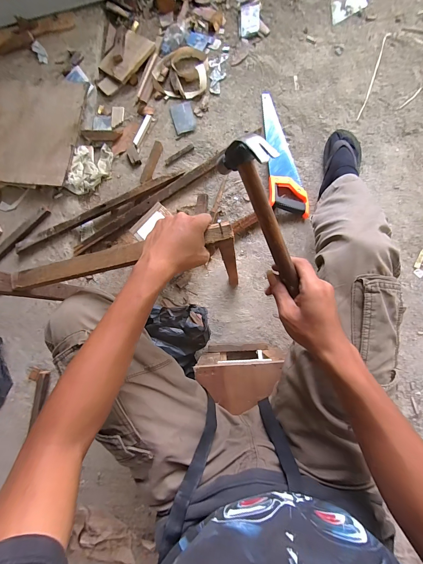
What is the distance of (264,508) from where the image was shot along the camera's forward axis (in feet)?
0.976

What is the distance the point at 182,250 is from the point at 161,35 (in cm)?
98.4

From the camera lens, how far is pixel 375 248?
36.3cm

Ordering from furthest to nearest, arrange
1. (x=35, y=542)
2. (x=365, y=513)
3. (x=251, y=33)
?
(x=251, y=33) > (x=365, y=513) > (x=35, y=542)

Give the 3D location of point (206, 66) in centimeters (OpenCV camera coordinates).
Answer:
(-1.7, -73.0, 86.5)

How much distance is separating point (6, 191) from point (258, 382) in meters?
1.010

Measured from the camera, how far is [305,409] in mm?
406

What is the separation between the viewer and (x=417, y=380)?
27.11 inches

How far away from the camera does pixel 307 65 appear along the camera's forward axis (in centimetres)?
83.9

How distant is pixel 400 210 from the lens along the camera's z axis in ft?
2.464

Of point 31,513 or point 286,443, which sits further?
point 286,443

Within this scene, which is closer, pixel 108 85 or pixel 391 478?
pixel 391 478

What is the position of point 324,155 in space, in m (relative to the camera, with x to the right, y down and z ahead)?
(0.348, -0.391, 0.789)

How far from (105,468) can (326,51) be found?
1484mm

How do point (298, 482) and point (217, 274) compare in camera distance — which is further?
point (217, 274)

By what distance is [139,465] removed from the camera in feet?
1.299

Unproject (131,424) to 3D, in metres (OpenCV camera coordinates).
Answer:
(-0.120, 0.214, 0.385)

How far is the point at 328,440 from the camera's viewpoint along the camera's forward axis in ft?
1.226

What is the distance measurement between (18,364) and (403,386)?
1.133 meters

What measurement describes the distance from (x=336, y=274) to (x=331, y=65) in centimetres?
84.3

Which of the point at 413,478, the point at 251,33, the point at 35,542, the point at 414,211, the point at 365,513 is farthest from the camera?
the point at 251,33

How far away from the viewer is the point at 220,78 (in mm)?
867

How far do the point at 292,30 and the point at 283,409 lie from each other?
1.153 metres
